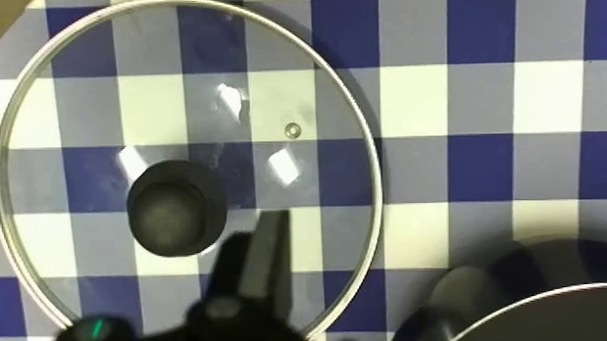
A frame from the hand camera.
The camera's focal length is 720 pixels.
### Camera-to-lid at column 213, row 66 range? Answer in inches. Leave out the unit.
17.4

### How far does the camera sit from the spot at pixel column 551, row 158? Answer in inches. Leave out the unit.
17.1

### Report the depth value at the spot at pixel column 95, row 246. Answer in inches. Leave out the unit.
18.9

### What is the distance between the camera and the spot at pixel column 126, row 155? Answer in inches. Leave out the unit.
18.2

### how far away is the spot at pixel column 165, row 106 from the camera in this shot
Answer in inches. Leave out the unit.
17.7

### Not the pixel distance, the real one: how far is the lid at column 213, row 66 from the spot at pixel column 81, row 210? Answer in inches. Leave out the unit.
5.1

